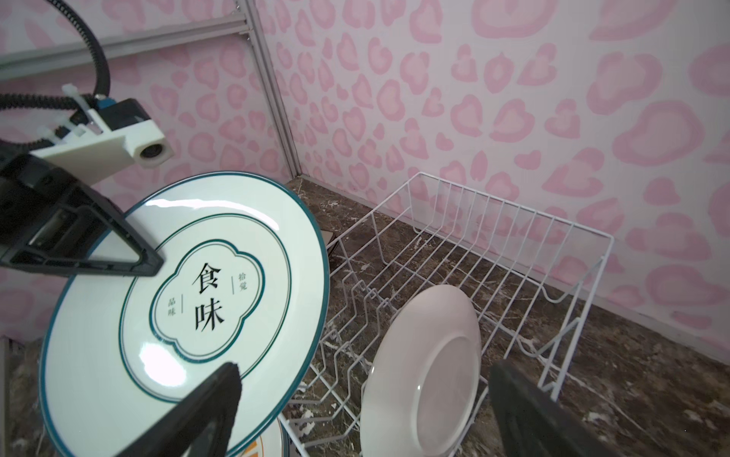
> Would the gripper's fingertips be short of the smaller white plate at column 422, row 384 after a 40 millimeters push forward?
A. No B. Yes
B
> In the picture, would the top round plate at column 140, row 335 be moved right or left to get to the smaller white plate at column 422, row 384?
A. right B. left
A
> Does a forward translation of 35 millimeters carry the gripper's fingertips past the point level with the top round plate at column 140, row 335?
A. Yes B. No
B
